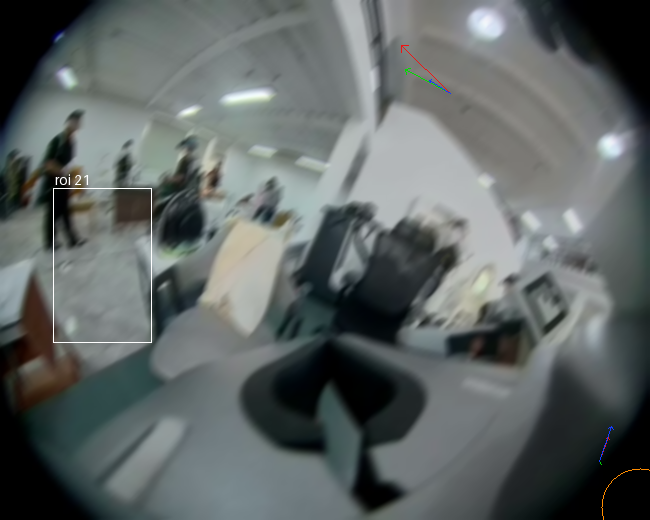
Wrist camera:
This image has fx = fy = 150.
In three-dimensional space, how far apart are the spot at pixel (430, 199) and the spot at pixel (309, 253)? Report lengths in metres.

roughly 2.4 metres

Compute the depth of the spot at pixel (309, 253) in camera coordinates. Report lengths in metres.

roughly 1.7 metres

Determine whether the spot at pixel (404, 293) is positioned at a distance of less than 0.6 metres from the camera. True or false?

false

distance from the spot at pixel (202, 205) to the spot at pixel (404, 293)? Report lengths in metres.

roughly 1.5 metres

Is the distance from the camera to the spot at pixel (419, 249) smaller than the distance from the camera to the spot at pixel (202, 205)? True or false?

false

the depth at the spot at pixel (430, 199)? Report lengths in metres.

roughly 2.3 metres

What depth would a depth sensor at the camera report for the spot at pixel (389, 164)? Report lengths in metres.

roughly 2.5 metres

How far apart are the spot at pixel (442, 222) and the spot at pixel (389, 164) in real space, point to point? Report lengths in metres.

roughly 1.4 metres

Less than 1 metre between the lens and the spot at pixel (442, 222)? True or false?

false

